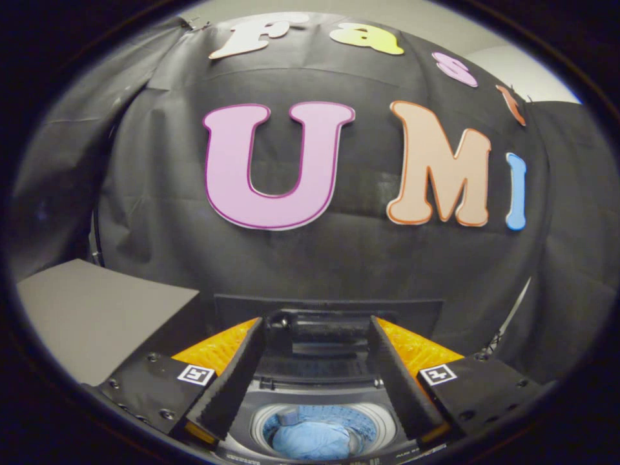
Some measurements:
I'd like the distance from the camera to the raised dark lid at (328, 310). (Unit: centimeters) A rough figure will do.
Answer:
24 cm.
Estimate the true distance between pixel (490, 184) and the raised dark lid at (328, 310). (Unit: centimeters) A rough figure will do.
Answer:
53 cm.
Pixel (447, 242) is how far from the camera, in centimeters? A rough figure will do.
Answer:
40 cm.
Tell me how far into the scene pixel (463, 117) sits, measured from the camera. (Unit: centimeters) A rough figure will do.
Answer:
35 cm.
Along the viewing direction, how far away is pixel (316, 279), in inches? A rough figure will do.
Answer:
16 in.
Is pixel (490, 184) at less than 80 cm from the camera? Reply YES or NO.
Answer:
YES.
